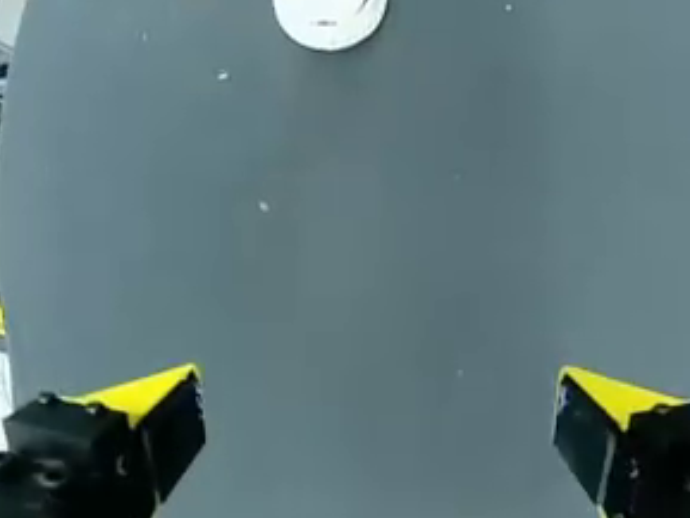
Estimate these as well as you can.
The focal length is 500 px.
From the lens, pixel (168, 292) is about 33.4 cm away.
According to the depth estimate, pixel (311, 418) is 32.7 cm from the camera.
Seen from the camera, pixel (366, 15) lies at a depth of 30.2 cm.
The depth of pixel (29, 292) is 34.8 cm.
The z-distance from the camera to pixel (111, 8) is 33.4 cm.
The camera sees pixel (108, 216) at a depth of 33.8 cm.
